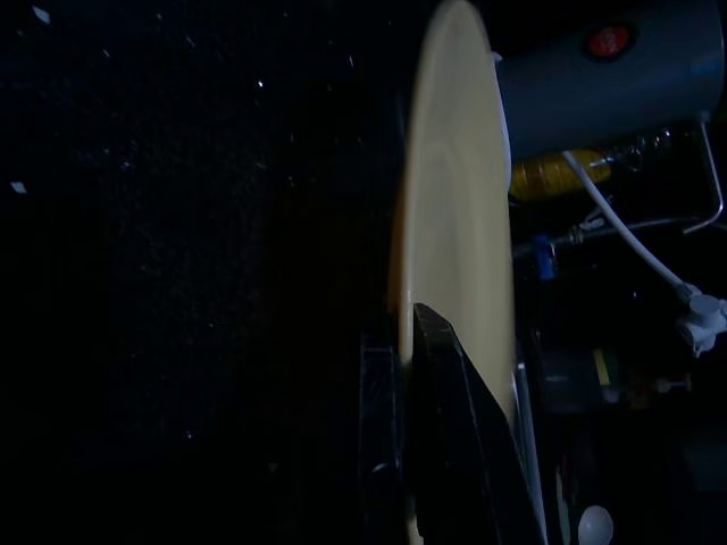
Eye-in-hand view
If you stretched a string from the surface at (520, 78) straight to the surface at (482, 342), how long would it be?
roughly 0.360 meters
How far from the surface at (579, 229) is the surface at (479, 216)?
roughly 0.528 meters
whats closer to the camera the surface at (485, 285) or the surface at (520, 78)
the surface at (485, 285)
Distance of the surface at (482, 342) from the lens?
roughly 0.220 meters
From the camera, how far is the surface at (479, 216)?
roughly 0.217 meters
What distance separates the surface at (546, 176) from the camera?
roughly 0.603 meters
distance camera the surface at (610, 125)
roughly 0.471 meters
